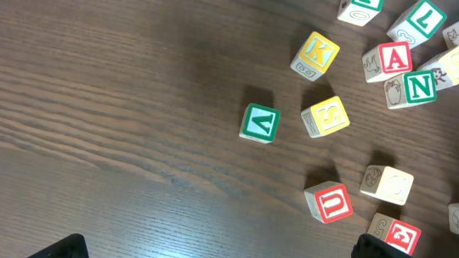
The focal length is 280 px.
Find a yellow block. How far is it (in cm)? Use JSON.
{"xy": [319, 52], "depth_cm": 26.0}
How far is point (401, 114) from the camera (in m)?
0.291
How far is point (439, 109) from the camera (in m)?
0.292
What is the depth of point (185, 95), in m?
0.287
